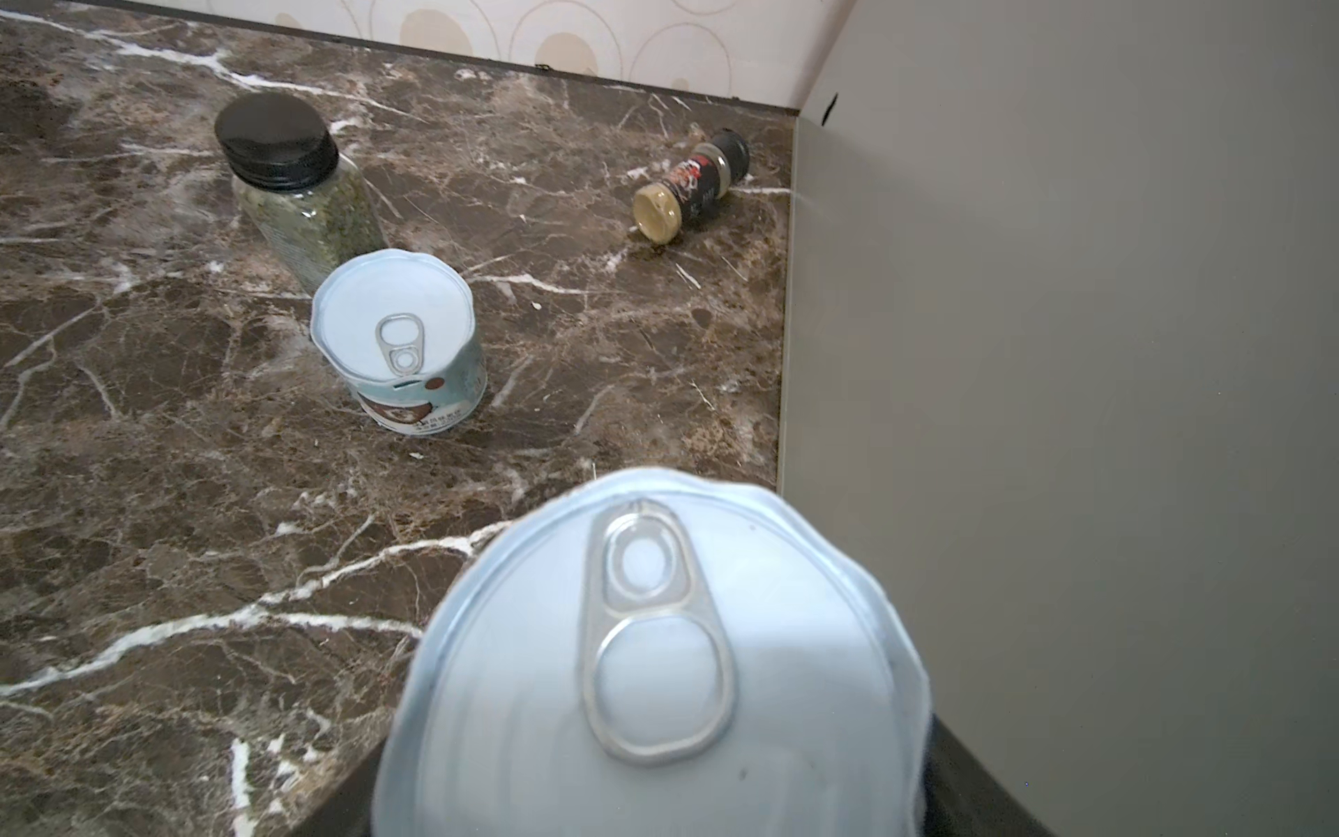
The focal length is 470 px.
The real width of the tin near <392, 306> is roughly 7.2 cm.
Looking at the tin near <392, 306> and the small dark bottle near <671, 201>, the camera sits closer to the tin.
